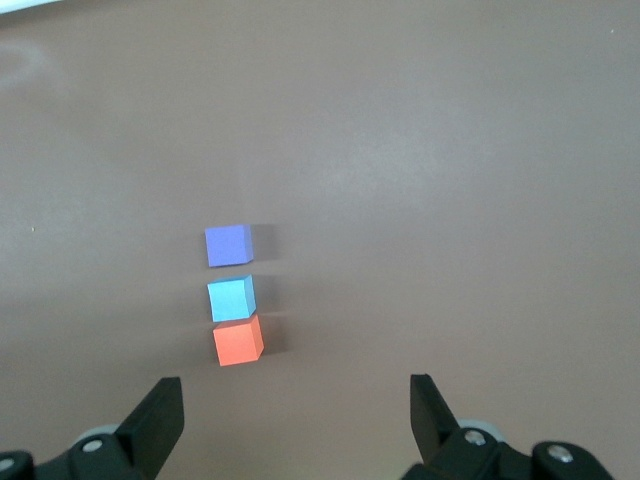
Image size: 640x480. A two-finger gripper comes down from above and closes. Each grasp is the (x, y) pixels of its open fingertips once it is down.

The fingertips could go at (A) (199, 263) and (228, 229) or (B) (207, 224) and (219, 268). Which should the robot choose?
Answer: B

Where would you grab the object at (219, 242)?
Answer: [[230, 268], [234, 219]]

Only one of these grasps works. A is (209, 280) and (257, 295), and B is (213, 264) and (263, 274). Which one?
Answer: A

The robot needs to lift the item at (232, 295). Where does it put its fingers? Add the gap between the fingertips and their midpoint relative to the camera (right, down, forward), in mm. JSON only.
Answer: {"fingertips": [[208, 299], [259, 297]], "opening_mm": 86, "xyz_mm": [-146, 93, 637]}

